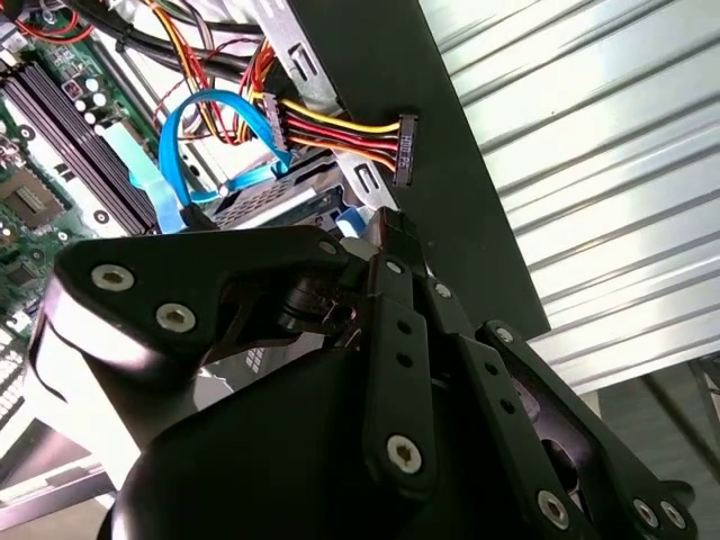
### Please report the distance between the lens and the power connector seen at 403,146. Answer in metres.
I'd say 0.146 m.

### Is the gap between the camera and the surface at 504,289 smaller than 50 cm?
Yes.

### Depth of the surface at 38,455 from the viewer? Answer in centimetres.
31.4 cm, roughly.

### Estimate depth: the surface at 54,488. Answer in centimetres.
Maybe 28.0 cm.

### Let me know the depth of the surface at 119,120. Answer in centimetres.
I'd estimate 30.9 cm.

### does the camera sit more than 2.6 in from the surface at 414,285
Yes.

